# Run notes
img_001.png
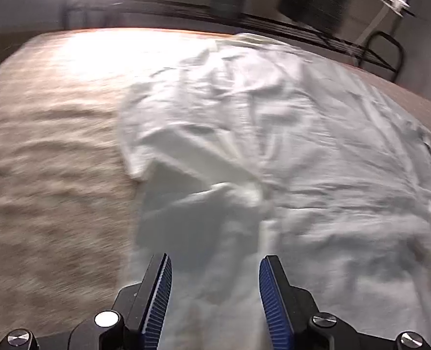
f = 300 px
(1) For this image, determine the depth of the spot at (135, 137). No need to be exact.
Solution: 30 cm
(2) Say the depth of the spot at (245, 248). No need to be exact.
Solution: 21 cm
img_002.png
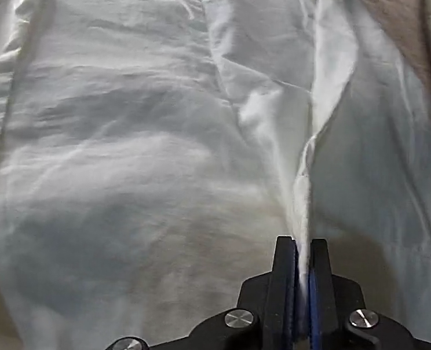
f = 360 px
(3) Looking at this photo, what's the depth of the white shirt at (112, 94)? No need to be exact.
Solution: 16 cm
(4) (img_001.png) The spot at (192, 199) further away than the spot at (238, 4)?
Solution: no
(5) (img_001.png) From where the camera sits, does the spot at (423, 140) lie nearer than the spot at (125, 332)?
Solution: no
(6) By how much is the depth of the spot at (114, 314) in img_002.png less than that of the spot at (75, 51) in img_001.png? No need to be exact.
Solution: 33 cm
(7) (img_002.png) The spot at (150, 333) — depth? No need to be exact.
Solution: 11 cm
